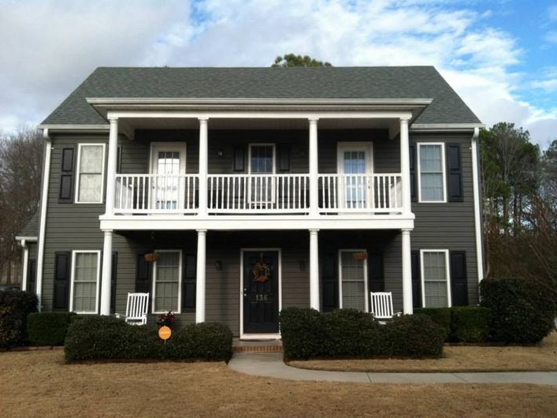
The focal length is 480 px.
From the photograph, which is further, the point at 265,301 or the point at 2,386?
the point at 265,301

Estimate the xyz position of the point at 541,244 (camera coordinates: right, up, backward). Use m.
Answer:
(3.18, -0.43, -5.81)

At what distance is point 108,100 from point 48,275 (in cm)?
501

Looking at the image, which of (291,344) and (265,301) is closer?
(291,344)

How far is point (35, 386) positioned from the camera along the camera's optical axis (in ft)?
24.6

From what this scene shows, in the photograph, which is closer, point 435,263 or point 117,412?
point 117,412

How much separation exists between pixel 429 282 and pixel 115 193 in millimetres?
8209

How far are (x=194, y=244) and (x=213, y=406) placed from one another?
270 inches

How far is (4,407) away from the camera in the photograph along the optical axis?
6.35 m

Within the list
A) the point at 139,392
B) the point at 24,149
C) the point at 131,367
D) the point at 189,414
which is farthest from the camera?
the point at 24,149

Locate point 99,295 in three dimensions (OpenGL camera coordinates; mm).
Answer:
(-4634, -2235, -12465)

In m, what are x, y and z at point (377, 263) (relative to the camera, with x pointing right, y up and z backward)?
(2.61, -1.42, -12.67)

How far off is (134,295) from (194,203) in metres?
3.00

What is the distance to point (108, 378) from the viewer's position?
807cm

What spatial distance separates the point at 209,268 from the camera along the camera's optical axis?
1269 centimetres

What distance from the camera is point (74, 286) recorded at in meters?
12.6

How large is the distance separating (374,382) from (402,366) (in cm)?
137

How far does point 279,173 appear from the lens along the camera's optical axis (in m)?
12.9

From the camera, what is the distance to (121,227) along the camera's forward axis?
433 inches

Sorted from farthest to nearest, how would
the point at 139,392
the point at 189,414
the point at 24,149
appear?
the point at 24,149 → the point at 139,392 → the point at 189,414

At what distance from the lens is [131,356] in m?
9.43

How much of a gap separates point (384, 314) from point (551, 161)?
27.9 m

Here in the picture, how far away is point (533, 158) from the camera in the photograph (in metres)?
35.2
